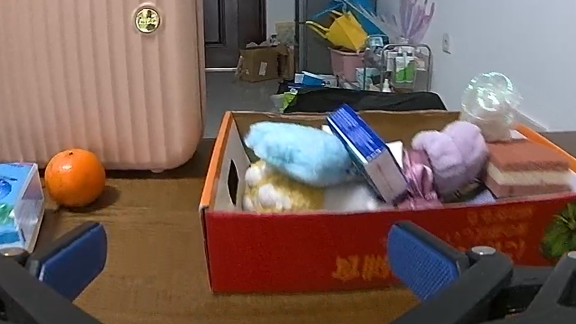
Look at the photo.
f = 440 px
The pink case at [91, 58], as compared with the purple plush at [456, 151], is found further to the left in the image.
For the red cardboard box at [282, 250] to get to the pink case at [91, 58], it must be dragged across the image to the left.
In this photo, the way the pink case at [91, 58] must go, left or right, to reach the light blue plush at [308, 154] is right.
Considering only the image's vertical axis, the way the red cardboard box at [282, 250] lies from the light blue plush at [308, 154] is down.
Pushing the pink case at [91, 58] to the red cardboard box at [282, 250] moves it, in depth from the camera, closer
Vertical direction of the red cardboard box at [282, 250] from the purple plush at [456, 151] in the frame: down
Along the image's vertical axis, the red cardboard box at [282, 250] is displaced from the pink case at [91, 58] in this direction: down.
